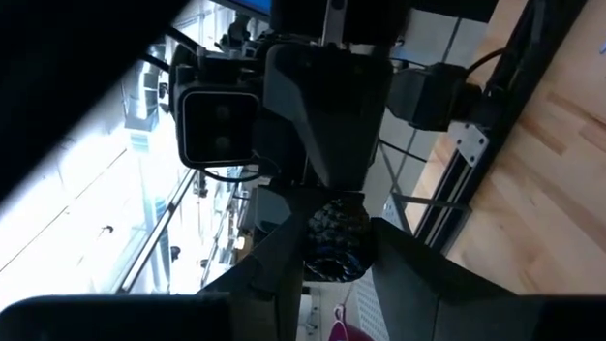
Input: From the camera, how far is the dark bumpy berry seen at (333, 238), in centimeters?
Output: 9 cm.
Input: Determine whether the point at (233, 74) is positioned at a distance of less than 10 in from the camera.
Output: Yes.
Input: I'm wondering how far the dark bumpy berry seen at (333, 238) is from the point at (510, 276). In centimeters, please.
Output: 41 cm.
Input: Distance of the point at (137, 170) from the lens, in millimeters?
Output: 3993 mm.
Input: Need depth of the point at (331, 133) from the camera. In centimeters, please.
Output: 12 cm.
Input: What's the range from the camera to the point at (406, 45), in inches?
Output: 136 in.
